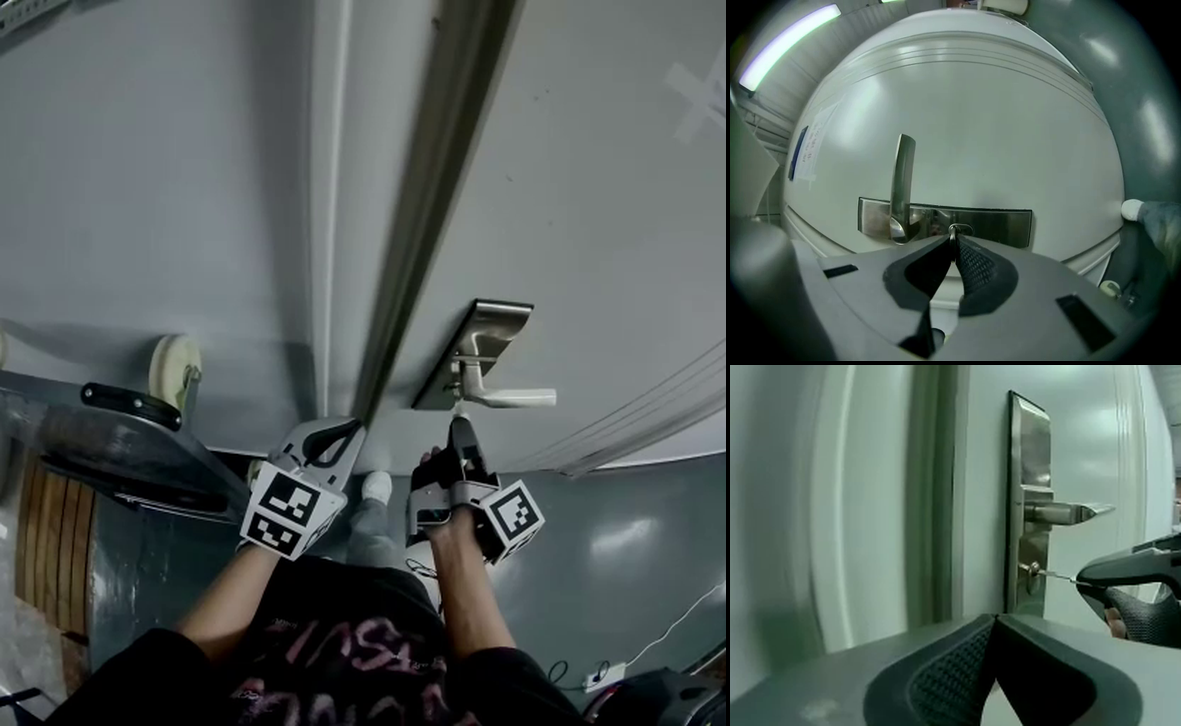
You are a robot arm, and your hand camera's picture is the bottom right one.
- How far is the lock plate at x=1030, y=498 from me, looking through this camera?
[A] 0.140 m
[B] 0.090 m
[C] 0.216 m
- C
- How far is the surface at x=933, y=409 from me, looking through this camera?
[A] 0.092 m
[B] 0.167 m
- B
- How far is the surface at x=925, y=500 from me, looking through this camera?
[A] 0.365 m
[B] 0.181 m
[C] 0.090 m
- B
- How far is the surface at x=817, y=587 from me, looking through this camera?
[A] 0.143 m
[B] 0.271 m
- A
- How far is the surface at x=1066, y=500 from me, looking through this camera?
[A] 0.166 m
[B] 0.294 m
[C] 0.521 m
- B
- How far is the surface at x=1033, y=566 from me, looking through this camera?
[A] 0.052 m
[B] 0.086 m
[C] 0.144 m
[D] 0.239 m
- D
